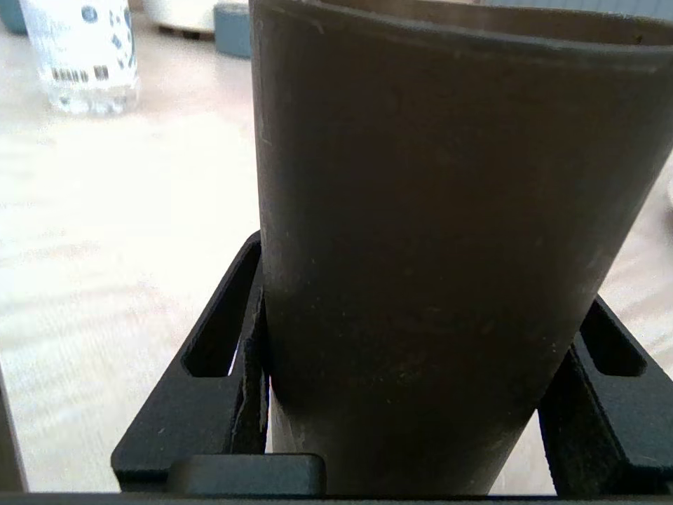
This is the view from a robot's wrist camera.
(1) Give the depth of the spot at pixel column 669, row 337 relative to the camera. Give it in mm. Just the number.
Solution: 203
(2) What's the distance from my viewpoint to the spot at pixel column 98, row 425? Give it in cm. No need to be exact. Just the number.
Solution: 14
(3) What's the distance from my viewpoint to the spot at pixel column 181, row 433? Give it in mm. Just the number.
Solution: 65
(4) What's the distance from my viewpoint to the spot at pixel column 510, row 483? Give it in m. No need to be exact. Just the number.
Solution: 0.14
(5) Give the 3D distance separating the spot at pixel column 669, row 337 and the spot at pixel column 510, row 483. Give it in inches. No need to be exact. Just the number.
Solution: 5
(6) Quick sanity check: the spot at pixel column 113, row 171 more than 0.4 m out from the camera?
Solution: No.
